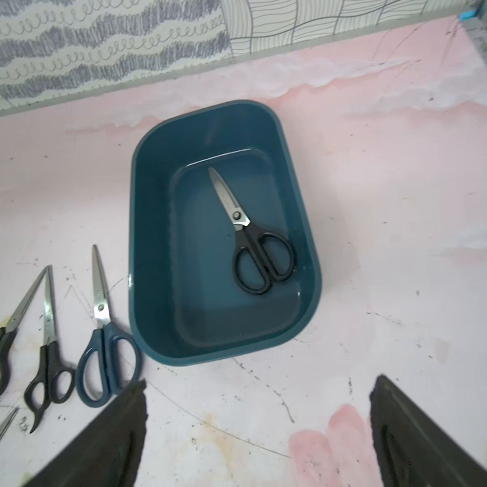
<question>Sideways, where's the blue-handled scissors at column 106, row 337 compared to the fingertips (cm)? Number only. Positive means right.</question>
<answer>-15.8</answer>
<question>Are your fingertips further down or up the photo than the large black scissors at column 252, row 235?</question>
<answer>down</answer>
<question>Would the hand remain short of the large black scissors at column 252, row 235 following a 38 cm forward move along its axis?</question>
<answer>no</answer>
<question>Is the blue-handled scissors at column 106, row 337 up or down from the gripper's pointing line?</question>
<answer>down</answer>
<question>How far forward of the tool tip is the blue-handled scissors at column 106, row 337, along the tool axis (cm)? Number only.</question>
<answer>14.9</answer>
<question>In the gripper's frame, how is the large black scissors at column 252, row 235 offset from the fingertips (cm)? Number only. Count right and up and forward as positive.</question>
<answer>-0.6, -4.3, 20.7</answer>
